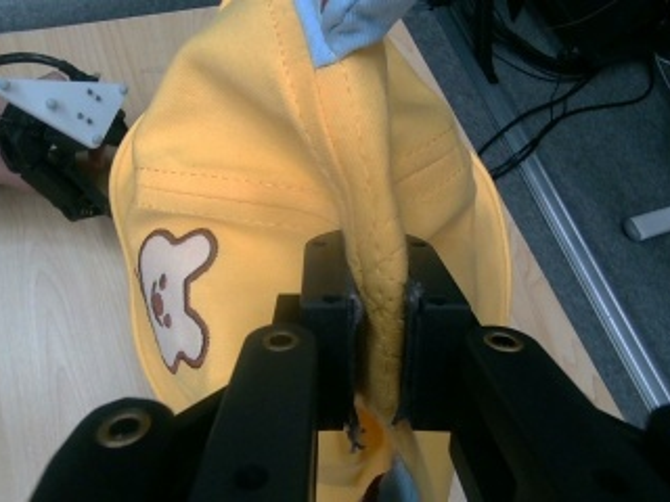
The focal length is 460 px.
The distance from the camera to pixel <618, 109> is 60.2 inches.
The picture puts pixel <662, 124> at a depth of 60.8 inches.
Between pixel <478, 26> and pixel <356, 268>, the greater distance from the camera belongs to pixel <478, 26>.
Pixel <329, 314> has a depth from the camera of 3.1 inches.
The distance between the lens and pixel <70, 38> is 19.2 inches.
The camera is separated from pixel <59, 402> by 14.2 inches.
Measured in 3D, the distance from pixel <356, 268> to pixel <59, 402> is 14.7 inches.
The real-world distance between pixel <329, 314> and pixel <662, 124> is approximately 74.0 inches.
